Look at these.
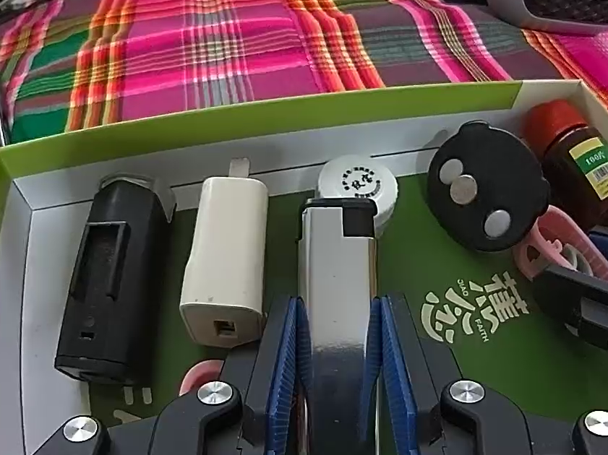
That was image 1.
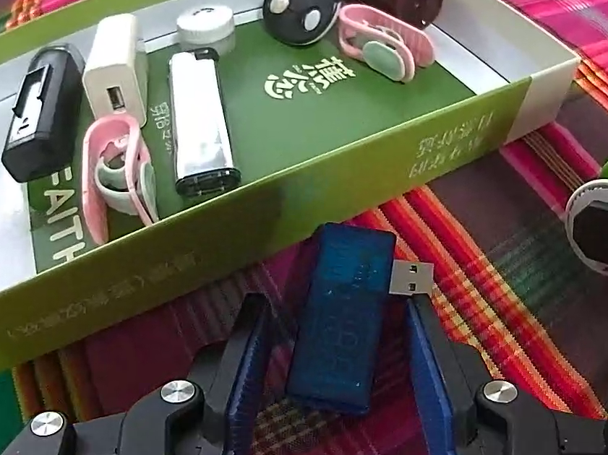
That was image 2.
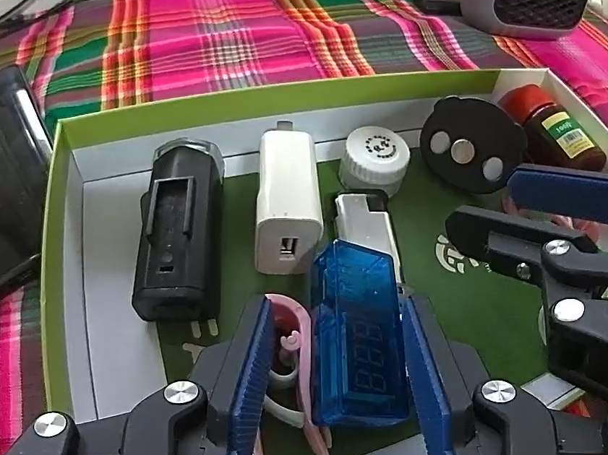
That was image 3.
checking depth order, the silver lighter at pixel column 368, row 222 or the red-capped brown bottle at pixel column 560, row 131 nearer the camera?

The silver lighter.

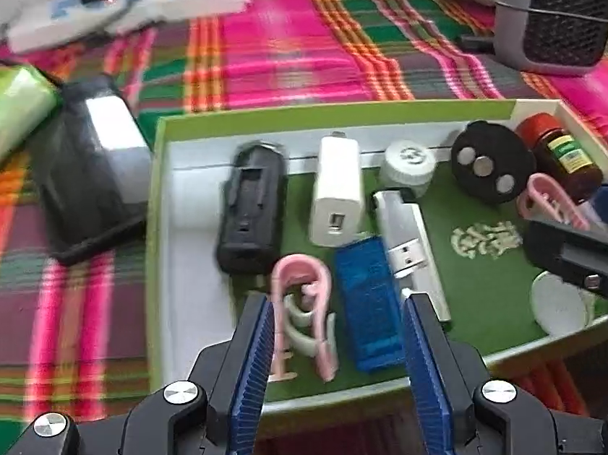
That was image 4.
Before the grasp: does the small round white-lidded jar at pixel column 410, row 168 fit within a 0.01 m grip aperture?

No.

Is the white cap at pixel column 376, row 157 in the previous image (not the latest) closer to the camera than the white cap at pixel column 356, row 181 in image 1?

No.

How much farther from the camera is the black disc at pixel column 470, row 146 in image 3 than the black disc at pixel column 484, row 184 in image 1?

0.036 m.

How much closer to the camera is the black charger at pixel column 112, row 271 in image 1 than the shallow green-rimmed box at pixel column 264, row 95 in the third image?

0.061 m.

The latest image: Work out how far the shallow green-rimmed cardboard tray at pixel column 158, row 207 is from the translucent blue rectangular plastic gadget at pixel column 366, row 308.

0.094 m.

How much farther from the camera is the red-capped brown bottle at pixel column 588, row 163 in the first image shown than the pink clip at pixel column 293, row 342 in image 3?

0.025 m.

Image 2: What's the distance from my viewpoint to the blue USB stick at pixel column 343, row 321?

0.113 m.

